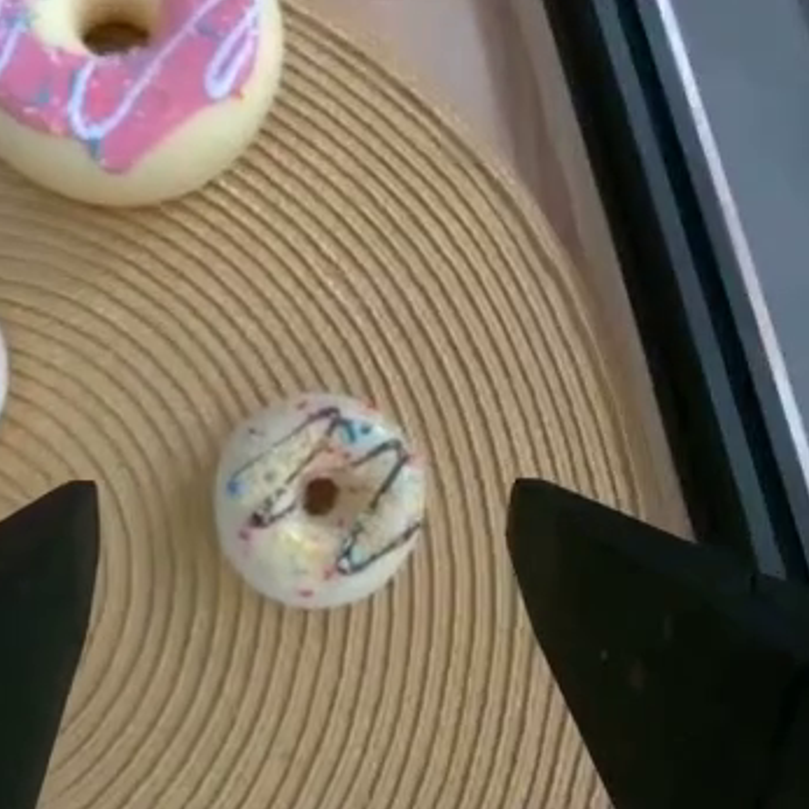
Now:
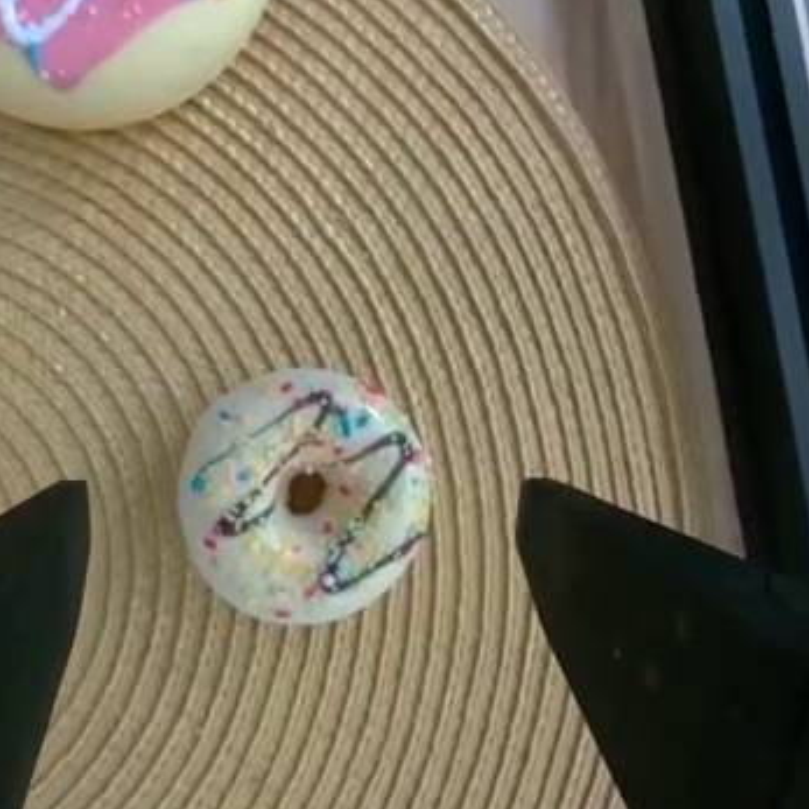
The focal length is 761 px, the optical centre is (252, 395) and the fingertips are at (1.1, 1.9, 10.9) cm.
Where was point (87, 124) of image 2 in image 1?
[132, 201]
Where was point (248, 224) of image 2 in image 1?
[261, 279]
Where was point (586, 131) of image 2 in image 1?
[533, 199]
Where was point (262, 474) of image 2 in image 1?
[285, 475]
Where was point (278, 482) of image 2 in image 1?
[298, 483]
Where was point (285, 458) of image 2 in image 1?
[304, 462]
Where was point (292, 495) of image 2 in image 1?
[309, 498]
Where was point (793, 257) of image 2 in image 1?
[708, 294]
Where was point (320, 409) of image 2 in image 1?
[330, 421]
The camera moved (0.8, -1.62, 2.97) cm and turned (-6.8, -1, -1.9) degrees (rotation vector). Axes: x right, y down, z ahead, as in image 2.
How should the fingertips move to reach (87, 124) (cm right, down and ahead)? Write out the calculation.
Match in image 1: (132, 201)
Lens distortion: small
Corrected for the turn = (132, 201) rotated by (6.8, 1, 1.9) degrees = (149, 98)
Parallax in x = 149 - 87 = 62 px
Pixels from centre = 149 - 252 = -103 px
Depth = (focal length · move right - pixels from centre · move ahead) / parallax = (761 · 0.8 - (-103) · 2.97) / 62 = (608.8 - (-305.91)) / 62 = 914.71 / 62 = 14.8 cm
Right of the camera = (x - centre x) · depth / focal length = (87 - 252) · 14.8 / 761 = -3.2 cm
Down from the camera = (y - centre y) · depth / focal length = (124 - 395) · 14.8 / 761 = -5.3 cm
Offset = (right, down, depth) - fingertips = (-3.2, -5.3, 14.8) - (1.1, 1.9, 10.9) = (-4.3, -7.2, 3.9) cm
Between the fingers? no
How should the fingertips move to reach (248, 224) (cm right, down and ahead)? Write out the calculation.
Match in image 1: (261, 279)
Lens distortion: small
Corrected for the turn = (261, 279) rotated by (6.8, 1, 1.9) degrees = (280, 185)
Parallax in y = 185 - 224 = -39 px
Pixels from centre = 185 - 395 = -210 px
Depth = (focal length · move down - pixels from centre · move ahead) / parallax = (761 · (-1.62) - (-210) · 2.97) / (-39) = (-1232.82 - (-623.7)) / (-39) = -609.12 / (-39) = 15.6 cm
Right of the camera = (x - centre x) · depth / focal length = (248 - 252) · 15.6 / 761 = -0.1 cm
Down from the camera = (y - centre y) · depth / focal length = (224 - 395) · 15.6 / 761 = -3.5 cm
Offset = (right, down, depth) - fingertips = (-0.1, -3.5, 15.6) - (1.1, 1.9, 10.9) = (-1.2, -5.4, 4.7) cm
Between the fingers? no
